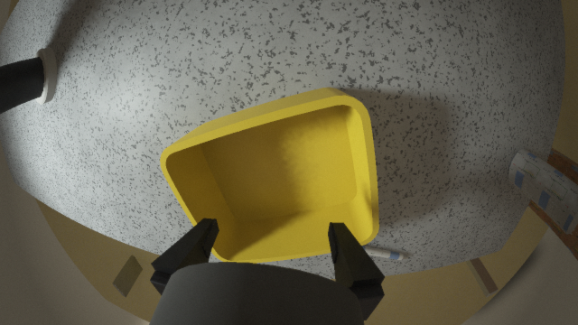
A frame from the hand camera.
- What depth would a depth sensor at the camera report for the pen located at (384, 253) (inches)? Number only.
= 8.6
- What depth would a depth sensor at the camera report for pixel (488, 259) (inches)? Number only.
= 55.9
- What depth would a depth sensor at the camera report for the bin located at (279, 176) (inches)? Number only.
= 7.3
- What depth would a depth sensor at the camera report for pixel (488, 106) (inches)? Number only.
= 5.6
